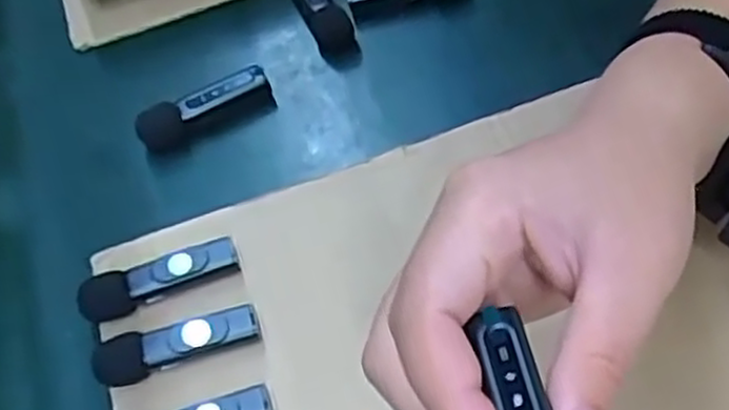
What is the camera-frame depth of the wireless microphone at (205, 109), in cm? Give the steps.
Edge pixels: (139, 139), (270, 83)
Physical size across the line of sight ≈ 7.0 cm
Apparent size = sqrt((270 - 139)^2 + (139 - 83)^2) = 142 px
Focal length ≈ 770 px
Depth = focal length * physical size / apparent size = 770 * 7.0 / 142 = 38.0 cm
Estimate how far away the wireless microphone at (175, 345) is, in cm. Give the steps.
Edge pixels: (92, 369), (256, 315)
Physical size across the line of sight ≈ 7.0 cm
Apparent size = sqrt((256 - 92)^2 + (369 - 315)^2) = 173 px
Depth = focal length * physical size / apparent size = 770 * 7.0 / 173 = 31.2 cm
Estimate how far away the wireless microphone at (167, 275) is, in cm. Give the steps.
Edge pixels: (77, 305), (238, 257)
Physical size across the line of sight ≈ 7.1 cm
Apparent size = sqrt((238 - 77)^2 + (305 - 257)^2) = 168 px
Depth = focal length * physical size / apparent size = 770 * 7.1 / 168 = 32.5 cm
